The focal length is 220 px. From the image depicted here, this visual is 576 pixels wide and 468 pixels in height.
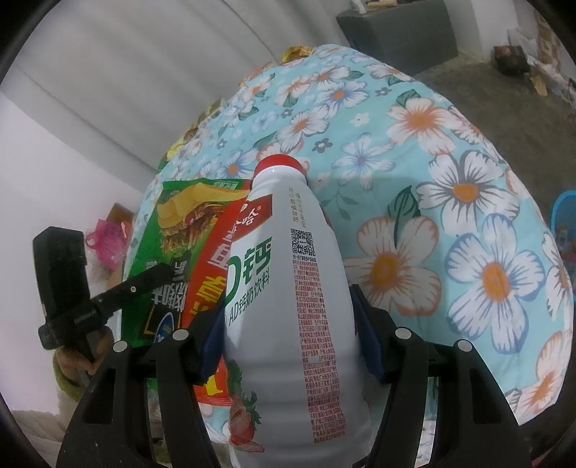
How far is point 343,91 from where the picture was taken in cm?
24.0

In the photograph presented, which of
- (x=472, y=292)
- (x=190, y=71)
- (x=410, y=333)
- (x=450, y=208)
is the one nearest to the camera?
(x=410, y=333)

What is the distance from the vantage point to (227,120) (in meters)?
0.389

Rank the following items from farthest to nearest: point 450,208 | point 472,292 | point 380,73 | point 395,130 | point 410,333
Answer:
point 380,73
point 395,130
point 450,208
point 472,292
point 410,333

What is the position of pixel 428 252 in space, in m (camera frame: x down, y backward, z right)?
(0.010, -0.124, 0.088)

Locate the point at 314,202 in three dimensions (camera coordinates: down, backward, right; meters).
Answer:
(-0.020, -0.124, 0.012)

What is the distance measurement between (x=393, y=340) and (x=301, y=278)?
1.75 inches

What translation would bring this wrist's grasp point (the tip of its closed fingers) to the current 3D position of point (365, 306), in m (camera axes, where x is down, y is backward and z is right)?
(-0.005, 0.038, 0.031)

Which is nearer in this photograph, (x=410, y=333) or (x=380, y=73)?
(x=410, y=333)

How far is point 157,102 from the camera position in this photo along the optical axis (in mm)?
801

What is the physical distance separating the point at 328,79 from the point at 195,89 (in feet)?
2.965

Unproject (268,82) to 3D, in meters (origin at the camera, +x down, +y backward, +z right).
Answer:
(-0.323, -0.379, -0.052)

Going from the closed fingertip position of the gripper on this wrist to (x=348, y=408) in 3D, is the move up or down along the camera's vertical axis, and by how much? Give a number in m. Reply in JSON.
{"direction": "down", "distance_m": 0.028}

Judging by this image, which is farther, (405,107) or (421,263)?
(405,107)

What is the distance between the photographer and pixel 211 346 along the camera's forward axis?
0.075m

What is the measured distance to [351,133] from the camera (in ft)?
0.667

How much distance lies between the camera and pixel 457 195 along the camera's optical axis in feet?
0.406

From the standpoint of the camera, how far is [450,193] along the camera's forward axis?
0.127 metres

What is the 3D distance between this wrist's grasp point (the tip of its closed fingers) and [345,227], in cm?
6.9

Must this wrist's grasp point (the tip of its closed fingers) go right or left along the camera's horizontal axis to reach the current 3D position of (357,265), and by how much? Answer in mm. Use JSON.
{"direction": "right", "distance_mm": 44}

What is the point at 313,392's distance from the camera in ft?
0.205

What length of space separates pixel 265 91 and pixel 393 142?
307mm

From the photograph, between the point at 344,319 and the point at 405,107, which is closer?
the point at 344,319

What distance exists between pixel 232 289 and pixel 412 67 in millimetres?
1172

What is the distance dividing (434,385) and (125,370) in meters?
0.149

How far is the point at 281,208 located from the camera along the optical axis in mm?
111

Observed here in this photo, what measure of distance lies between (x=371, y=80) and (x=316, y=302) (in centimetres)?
28.7
